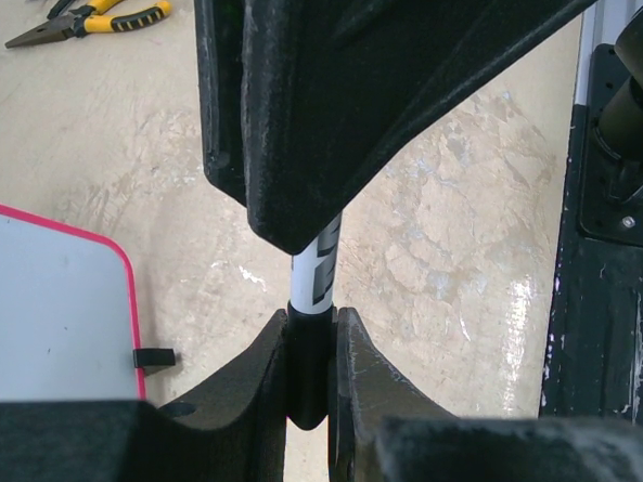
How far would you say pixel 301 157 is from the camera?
0.073 metres

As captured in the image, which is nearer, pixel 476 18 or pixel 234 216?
pixel 476 18

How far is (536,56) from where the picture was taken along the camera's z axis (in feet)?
1.425

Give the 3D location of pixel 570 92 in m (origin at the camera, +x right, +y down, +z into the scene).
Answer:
(0.231, -0.138, 0.418)

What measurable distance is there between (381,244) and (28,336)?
24.3cm

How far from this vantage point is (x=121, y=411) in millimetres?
35

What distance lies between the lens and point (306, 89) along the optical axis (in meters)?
0.067

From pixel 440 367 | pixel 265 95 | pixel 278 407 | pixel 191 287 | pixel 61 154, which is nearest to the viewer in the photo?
pixel 265 95

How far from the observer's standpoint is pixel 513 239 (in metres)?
0.370

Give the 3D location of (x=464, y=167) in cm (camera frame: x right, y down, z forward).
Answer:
(12.4, -6.4, 39.6)

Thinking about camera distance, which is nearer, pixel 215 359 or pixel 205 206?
pixel 215 359

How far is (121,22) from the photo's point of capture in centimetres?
46.1

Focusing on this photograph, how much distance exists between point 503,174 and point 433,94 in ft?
1.136

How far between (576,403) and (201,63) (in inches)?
13.62

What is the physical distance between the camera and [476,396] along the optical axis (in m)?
0.328

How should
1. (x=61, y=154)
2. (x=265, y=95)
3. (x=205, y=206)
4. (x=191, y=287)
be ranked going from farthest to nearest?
(x=61, y=154)
(x=205, y=206)
(x=191, y=287)
(x=265, y=95)

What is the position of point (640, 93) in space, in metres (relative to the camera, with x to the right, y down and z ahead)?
(0.232, -0.107, 0.325)

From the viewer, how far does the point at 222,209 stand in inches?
15.53

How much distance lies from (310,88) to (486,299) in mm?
321

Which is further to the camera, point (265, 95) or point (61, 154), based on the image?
point (61, 154)

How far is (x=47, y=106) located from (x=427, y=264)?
379mm

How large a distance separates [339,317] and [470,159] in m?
0.301

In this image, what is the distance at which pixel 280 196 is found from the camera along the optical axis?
0.075 meters
